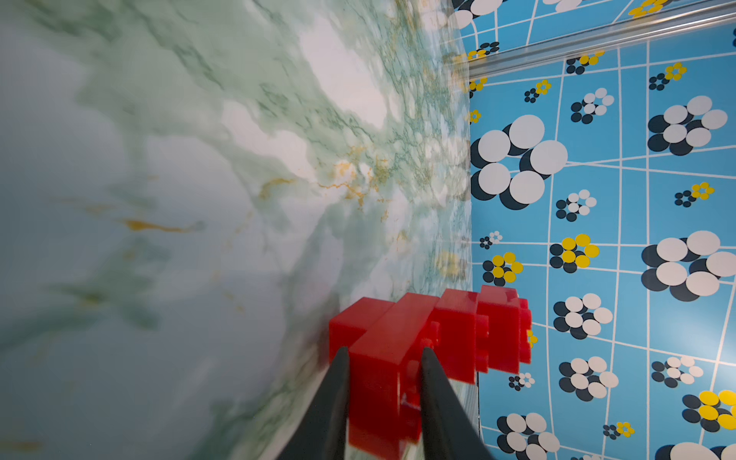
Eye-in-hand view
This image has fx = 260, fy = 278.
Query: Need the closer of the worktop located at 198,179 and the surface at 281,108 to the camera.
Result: the worktop located at 198,179
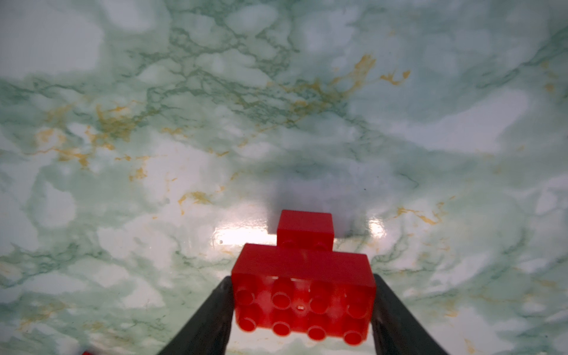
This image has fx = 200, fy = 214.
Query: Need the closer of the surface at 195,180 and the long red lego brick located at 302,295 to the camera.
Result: the long red lego brick located at 302,295
